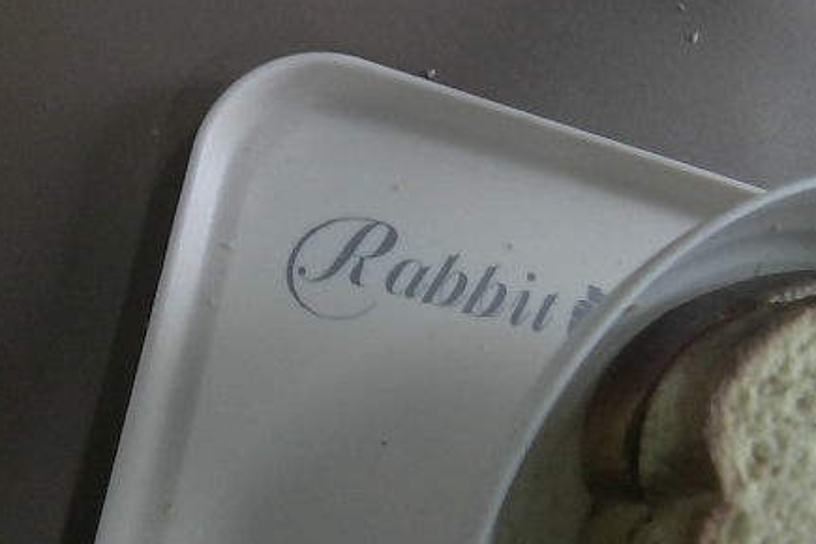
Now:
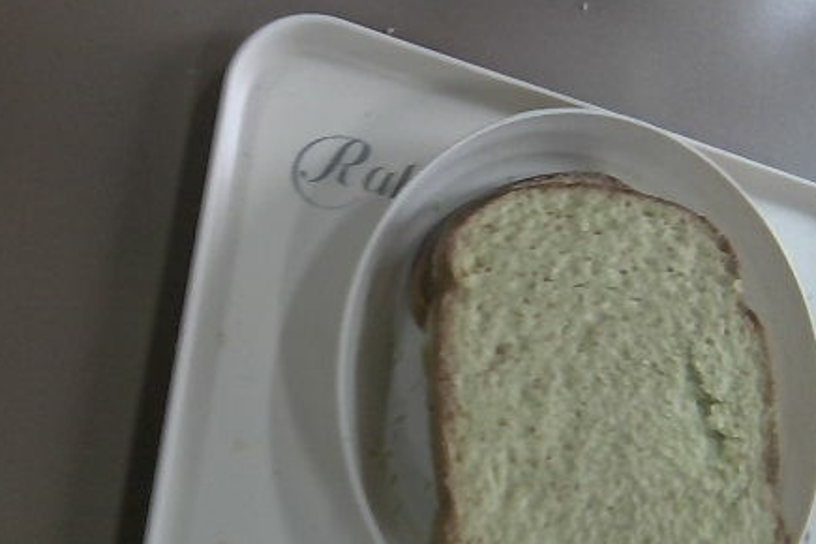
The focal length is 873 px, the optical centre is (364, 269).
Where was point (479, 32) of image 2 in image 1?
[552, 74]
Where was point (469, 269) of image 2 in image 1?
moved
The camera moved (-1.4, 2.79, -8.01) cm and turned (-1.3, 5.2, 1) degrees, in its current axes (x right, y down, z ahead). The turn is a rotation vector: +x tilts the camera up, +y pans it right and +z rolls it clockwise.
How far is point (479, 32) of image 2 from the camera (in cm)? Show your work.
Match in image 1: (552, 74)
Lens distortion: small
With the camera's turn undone = (552, 74) rotated by (1.3, -5.2, -1) degrees = (468, 54)
Disparity in y = 54 - 32 = 22 px
Pixels from centre = 54 - 269 = -215 px
Depth = (focal length × move down - pixels from centre × move ahead) / disparity = (873 × 2.79 - (-215) × (-8.01)) / 22 = (2435.67 - 1722.15) / 22 = 713.52 / 22 = 32.4 cm
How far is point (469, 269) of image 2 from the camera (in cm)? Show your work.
Match in image 1: it moved, so can't triangulate
Estimated depth ≈ 27.3 cm
